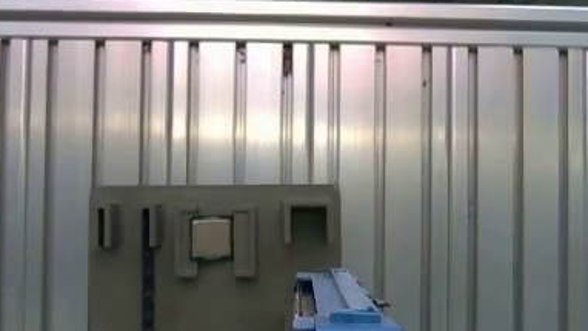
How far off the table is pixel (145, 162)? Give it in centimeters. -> approx. 0 centimeters
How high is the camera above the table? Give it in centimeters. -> approx. 52 centimeters
